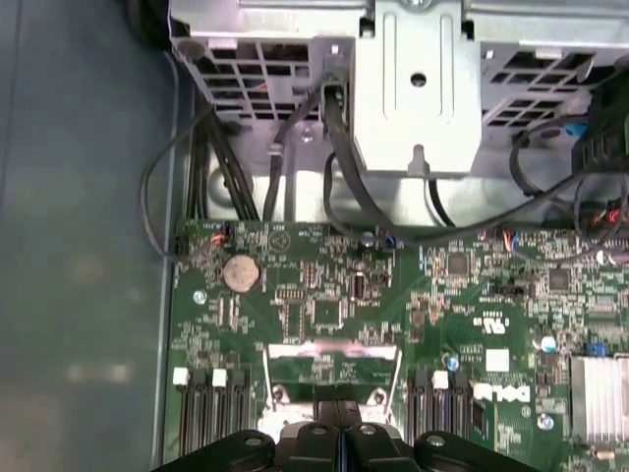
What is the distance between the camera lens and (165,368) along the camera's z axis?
0.708 feet

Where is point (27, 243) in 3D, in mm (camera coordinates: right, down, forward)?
(-83, 1, 113)

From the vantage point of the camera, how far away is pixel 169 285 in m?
0.22

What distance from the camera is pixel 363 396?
21.4 cm

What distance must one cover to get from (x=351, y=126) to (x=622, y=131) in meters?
0.11

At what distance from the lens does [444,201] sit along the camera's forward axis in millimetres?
238

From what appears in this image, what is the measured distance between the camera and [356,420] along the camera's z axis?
118mm

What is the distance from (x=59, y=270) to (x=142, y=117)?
0.09 m

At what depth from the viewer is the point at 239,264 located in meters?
0.22

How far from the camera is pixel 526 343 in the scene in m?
0.22

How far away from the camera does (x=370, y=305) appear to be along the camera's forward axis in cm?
22.0

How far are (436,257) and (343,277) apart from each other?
0.180 ft

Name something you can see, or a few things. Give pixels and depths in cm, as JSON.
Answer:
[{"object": "metal drive cage", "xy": [418, 88], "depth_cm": 14.7}, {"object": "silver bracket", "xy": [295, 350], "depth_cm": 21.8}]

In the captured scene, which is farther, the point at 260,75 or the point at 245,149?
the point at 245,149

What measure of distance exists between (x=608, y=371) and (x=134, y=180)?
0.864ft

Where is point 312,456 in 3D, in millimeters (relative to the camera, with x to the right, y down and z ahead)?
(0, 50, 90)

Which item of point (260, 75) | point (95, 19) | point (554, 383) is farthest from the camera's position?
point (554, 383)

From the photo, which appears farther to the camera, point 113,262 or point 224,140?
point 224,140
